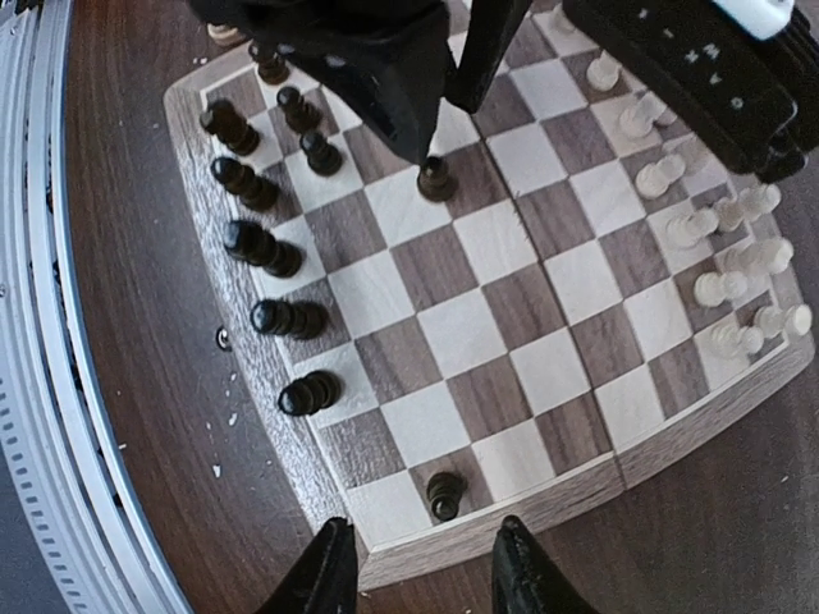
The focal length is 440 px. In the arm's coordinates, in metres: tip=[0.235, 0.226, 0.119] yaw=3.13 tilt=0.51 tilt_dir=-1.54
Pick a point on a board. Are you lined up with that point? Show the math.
Board: pixel (513, 342)
Spot straight below the gripper: (427, 450)
Error right in the image ≈ 0.037 m
Error up in the image ≈ 0.046 m
Image right, in the arm's axes = (cos(yaw), sin(yaw)) = (cos(3.13), sin(3.13)) = (-1.000, 0.012)
Image up, in the arm's axes = (-sin(yaw), cos(yaw)) = (-0.012, -1.000)
Move = error right × image right + error up × image up = 0.037 × (-1.000, 0.012) + 0.046 × (-0.012, -1.000) = (-0.038, -0.046) m
Target = tip + move = (0.235, 0.226) + (-0.038, -0.046) = (0.197, 0.180) m
Distance to move = √((-0.038)² + (-0.046)²) = 0.060 m
Lined up (within 0.02 m)? 0.060 ≥ 0.02, so no
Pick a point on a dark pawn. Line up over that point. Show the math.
Dark pawn: pixel (311, 393)
Spot straight below the gripper: (427, 450)
Error right in the image ≈ -0.041 m
Error up in the image ≈ 0.029 m
Image right, in the arm's axes = (cos(yaw), sin(yaw)) = (cos(3.13), sin(3.13)) = (-1.000, 0.012)
Image up, in the arm's axes = (-sin(yaw), cos(yaw)) = (-0.012, -1.000)
Move = error right × image right + error up × image up = -0.041 × (-1.000, 0.012) + 0.029 × (-0.012, -1.000) = (0.041, -0.029) m
Target = tip + move = (0.235, 0.226) + (0.041, -0.029) = (0.276, 0.197) m
Distance to move = √(0.041² + (-0.029)²) = 0.050 m
Lined up to begin with (within 0.02 m)? 0.050 ≥ 0.02, so no
